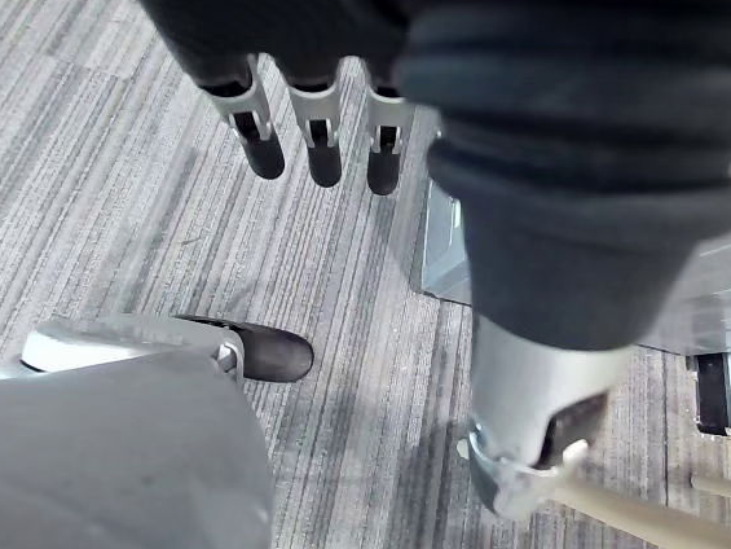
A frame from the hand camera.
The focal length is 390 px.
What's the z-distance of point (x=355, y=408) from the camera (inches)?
20.4 inches
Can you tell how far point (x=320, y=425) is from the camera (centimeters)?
50.4 centimeters
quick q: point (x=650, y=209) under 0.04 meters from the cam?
No
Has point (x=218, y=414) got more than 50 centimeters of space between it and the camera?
No
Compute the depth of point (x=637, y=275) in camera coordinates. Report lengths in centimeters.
6.2 centimeters
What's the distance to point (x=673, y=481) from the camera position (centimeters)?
58.0 centimeters
